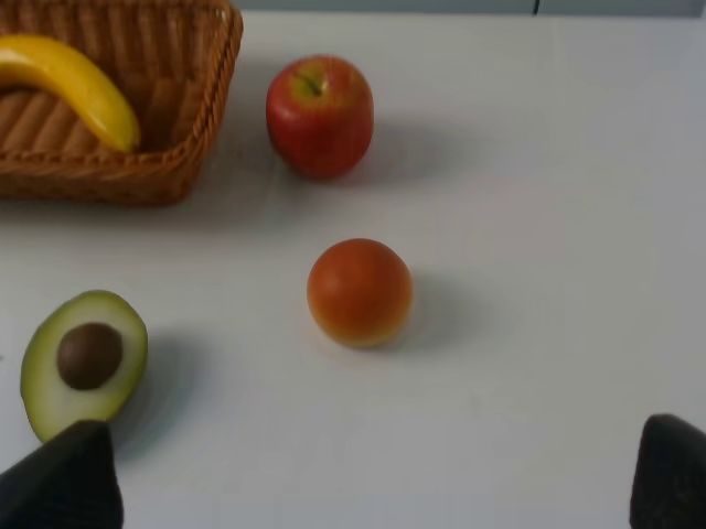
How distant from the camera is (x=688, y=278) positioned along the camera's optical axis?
0.44 metres

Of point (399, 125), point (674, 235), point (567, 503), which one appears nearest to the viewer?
point (567, 503)

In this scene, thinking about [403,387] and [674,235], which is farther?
[674,235]

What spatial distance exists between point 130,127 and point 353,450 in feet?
0.91

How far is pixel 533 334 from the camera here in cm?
41.6

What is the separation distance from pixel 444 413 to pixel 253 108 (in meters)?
0.30

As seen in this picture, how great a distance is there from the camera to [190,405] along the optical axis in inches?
15.51

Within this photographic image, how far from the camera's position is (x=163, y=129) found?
517mm

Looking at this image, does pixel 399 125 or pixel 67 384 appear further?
pixel 399 125

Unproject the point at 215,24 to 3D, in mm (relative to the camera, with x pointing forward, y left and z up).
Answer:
(526, 106, 192)

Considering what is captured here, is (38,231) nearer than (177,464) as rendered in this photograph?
No

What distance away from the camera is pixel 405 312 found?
39.8cm

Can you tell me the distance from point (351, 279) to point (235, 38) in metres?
0.23

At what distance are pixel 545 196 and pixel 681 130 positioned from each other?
13.1cm

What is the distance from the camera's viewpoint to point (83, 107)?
1.591ft

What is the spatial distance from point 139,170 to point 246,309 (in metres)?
0.11

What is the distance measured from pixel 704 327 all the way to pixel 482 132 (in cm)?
21.2

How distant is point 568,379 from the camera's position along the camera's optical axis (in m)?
0.40

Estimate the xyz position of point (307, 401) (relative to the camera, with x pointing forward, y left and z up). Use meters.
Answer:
(0.393, 0.026, -0.078)

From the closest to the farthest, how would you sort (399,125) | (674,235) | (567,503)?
(567,503) → (674,235) → (399,125)

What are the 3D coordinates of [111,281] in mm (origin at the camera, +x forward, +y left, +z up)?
(447, 160, -8)

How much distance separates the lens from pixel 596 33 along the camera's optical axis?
58.9 cm

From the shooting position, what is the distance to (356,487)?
1.191 ft
